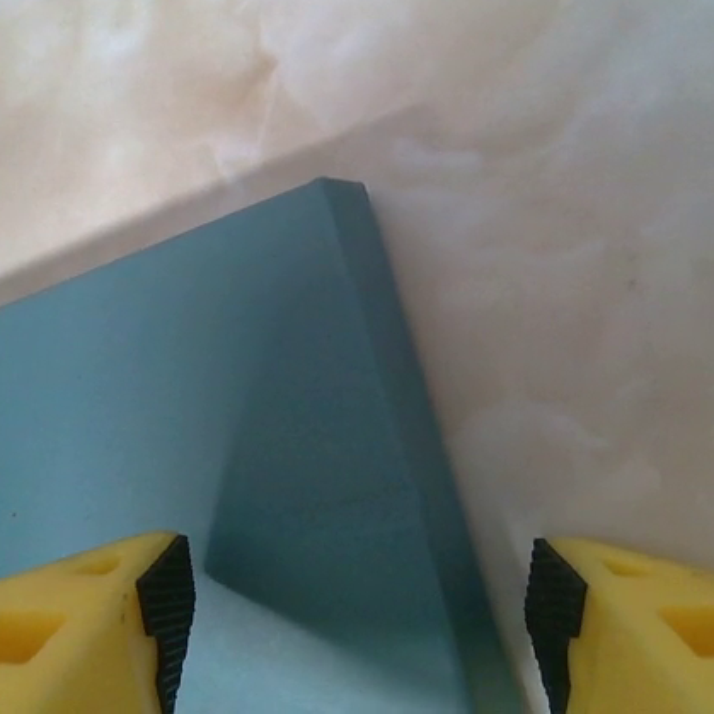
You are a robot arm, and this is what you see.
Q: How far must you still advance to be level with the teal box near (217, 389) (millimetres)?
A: 13 mm
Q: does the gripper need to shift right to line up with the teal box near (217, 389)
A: no
